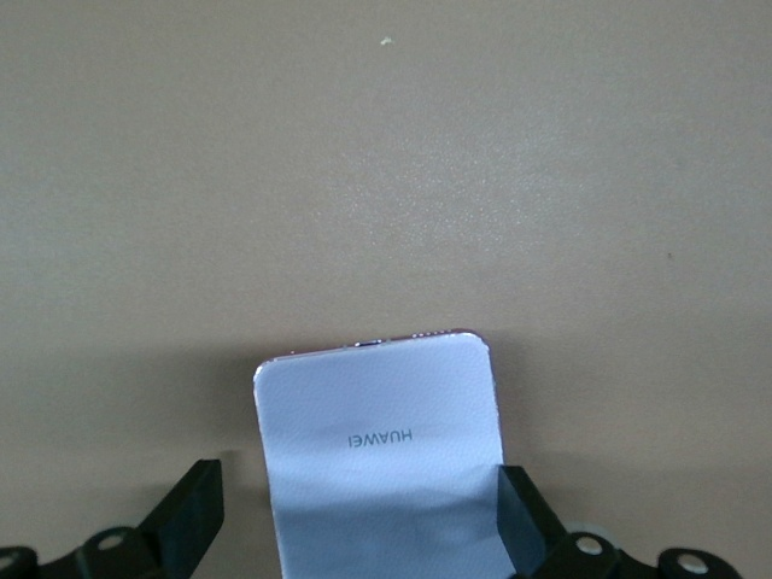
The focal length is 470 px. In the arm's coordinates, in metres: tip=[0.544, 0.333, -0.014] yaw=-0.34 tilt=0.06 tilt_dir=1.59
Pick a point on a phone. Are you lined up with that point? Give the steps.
Phone: pixel (379, 428)
Spot straight below the gripper: (360, 471)
Offset right in the picture ≈ 0.008 m
Offset up in the picture ≈ 0.022 m
Picture right, in the arm's axes = (cos(yaw), sin(yaw)) = (cos(-0.34), sin(-0.34)) = (0.943, -0.333)
Picture up, in the arm's axes = (-sin(yaw), cos(yaw)) = (0.333, 0.943)
Move = offset right * picture right + offset up * picture up = 0.008 * (0.943, -0.333) + 0.022 * (0.333, 0.943) = (0.015, 0.018) m
Target = tip + move = (0.544, 0.333) + (0.015, 0.018) = (0.559, 0.351) m
Length of the move = sqrt(0.015^2 + 0.018^2) = 0.023 m
Lined up (within 0.02 m)? 0.023 >= 0.02, so no
